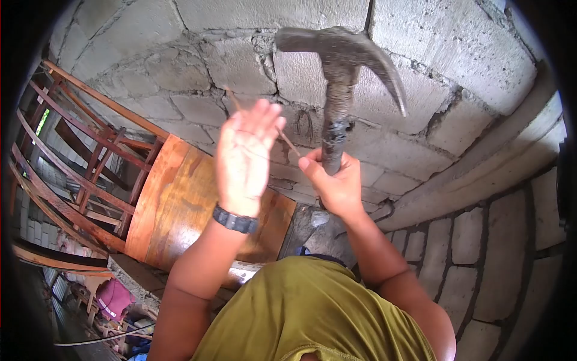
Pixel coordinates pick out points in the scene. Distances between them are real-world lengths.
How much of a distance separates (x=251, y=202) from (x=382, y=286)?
0.313m

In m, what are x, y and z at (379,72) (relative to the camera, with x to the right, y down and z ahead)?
(0.068, -0.085, 0.109)

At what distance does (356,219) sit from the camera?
284mm

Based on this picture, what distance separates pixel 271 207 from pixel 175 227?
2.431ft

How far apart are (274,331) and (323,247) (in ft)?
4.249

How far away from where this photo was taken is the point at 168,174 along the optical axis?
37.35 inches

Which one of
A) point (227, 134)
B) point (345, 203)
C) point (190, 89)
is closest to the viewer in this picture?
point (227, 134)

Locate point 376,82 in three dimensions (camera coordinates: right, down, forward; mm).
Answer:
(185, -218, 321)

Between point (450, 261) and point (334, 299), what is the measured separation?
66.7cm

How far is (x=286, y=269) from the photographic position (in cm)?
38.6

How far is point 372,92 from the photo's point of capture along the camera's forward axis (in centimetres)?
34.9

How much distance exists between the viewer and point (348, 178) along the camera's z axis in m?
0.258

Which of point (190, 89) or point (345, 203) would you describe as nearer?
point (345, 203)

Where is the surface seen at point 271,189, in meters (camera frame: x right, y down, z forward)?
(-0.132, 0.035, 1.375)

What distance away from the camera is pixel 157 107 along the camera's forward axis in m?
0.711

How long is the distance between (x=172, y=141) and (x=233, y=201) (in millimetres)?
1010

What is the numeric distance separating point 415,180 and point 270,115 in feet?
2.083

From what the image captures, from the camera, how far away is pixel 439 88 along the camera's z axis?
9.72 inches

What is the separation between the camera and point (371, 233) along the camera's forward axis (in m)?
0.300

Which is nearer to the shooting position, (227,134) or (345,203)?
(227,134)

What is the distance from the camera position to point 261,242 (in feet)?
4.602

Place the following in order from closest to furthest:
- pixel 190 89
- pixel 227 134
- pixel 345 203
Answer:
pixel 227 134, pixel 345 203, pixel 190 89
